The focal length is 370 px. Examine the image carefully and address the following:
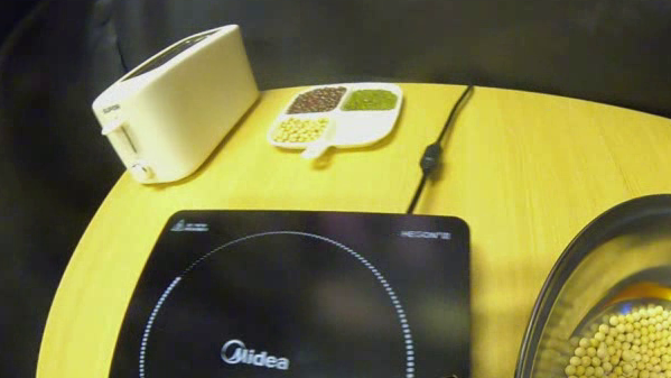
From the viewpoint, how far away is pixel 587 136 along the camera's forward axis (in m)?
0.349

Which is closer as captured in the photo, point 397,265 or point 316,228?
point 397,265

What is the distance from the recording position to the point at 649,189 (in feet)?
0.894

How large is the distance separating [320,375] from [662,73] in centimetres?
56.1

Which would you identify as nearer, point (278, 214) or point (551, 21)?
point (278, 214)

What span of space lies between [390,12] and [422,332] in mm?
440

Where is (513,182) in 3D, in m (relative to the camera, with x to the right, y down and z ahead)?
(0.168, -0.012, 0.314)

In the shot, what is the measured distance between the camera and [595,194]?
28.2cm

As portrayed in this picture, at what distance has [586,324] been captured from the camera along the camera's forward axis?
14.9 cm

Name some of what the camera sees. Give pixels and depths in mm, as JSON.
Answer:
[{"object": "worktop", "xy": [506, 162], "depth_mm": 336}, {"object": "cooktop", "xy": [282, 305], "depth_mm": 208}]

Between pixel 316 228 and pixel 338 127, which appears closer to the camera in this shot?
pixel 316 228

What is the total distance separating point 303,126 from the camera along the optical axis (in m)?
0.441

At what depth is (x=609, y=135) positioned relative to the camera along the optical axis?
345 millimetres

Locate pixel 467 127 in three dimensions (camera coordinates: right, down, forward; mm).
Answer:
(146, -85, 391)

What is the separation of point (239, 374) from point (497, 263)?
0.685 feet

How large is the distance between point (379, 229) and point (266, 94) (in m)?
0.414

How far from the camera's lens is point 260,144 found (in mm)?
452

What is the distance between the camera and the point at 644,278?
0.482 feet
